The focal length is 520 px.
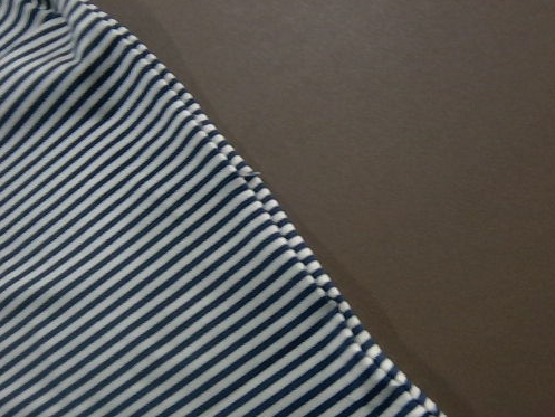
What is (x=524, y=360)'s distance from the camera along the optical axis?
0.173m

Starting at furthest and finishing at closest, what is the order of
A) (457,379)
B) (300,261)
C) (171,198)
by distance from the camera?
(171,198) > (300,261) > (457,379)

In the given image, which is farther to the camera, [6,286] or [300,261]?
[6,286]

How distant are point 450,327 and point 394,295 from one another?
2.2 centimetres

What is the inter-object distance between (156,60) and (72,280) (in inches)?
3.99

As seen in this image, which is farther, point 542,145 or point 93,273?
point 93,273

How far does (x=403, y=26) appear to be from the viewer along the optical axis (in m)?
0.206

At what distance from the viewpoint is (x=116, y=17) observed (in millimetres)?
248

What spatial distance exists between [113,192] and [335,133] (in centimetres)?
9.9

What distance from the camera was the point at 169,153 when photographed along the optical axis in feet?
0.728

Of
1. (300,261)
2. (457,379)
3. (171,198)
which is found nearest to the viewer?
(457,379)

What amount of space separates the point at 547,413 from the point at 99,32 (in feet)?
0.754

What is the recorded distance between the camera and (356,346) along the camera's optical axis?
0.185 m

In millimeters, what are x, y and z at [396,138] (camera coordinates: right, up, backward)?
(46, 27, -199)

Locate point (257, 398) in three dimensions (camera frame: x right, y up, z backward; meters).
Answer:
(-0.008, -0.071, -0.194)

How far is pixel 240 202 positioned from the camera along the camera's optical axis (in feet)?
0.685

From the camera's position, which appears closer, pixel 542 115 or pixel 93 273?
pixel 542 115

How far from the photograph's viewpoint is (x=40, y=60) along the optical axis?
245 millimetres

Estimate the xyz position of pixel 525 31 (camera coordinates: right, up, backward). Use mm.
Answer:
(94, 67, -192)

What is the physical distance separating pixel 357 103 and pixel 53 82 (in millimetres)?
138

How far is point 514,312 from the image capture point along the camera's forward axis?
177 mm

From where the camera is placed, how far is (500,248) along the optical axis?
0.181 meters

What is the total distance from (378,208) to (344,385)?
0.218ft
